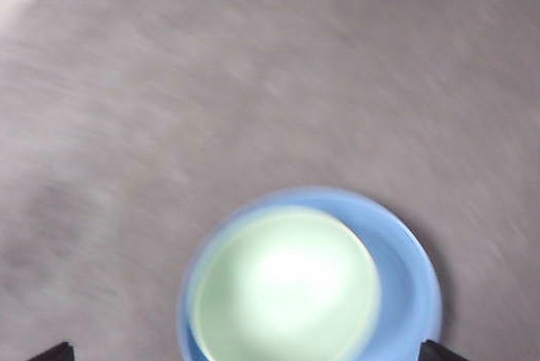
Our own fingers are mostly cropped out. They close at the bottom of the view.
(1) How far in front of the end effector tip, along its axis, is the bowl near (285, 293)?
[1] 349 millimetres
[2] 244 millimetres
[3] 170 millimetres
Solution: [2] 244 millimetres
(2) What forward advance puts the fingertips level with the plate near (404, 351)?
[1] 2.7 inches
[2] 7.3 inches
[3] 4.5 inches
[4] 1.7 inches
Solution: [2] 7.3 inches
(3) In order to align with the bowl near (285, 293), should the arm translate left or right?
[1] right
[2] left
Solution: [1] right
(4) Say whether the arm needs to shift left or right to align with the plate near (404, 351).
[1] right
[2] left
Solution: [1] right
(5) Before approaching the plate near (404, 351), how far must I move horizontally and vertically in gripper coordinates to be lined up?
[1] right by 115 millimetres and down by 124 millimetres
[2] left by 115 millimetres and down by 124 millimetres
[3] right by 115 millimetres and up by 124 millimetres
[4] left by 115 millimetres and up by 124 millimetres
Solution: [1] right by 115 millimetres and down by 124 millimetres
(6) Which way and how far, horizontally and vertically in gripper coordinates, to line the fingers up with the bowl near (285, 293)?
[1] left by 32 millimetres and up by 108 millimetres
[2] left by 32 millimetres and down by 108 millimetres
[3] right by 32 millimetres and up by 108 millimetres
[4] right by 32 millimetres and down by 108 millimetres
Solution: [4] right by 32 millimetres and down by 108 millimetres
